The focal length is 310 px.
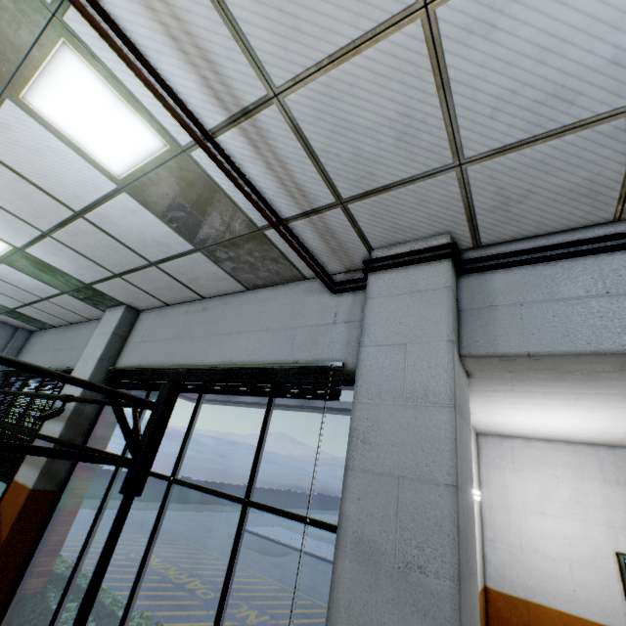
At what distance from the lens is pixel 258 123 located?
6.77 ft

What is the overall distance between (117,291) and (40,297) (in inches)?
85.6

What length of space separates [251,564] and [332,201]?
13.1m

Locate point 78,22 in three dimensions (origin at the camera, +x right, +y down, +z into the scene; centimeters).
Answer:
(-130, -161, 173)

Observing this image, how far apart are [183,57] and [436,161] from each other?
1.65 m

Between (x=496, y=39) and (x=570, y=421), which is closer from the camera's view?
(x=496, y=39)

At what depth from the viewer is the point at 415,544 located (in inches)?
68.1

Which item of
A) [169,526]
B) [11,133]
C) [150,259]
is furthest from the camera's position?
[169,526]

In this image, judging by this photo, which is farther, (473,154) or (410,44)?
(473,154)

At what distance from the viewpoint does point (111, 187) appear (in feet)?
9.36

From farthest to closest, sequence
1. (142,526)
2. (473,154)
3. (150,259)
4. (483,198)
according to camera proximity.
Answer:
(142,526), (150,259), (483,198), (473,154)

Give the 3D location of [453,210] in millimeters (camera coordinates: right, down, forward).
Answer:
(1075, -783, 2396)

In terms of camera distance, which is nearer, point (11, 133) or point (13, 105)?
point (13, 105)

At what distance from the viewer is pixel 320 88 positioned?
181cm

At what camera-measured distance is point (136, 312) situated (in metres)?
5.43

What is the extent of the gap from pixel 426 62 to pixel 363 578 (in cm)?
282

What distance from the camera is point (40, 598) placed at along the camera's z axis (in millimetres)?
3883

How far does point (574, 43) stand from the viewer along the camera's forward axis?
4.75 feet

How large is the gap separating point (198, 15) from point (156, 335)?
414 cm

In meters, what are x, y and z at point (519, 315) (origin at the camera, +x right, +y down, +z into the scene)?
(1.49, 0.02, 2.25)

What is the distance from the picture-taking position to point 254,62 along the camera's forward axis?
1750mm

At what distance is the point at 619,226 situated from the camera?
2193 mm

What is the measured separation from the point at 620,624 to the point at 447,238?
4334 mm
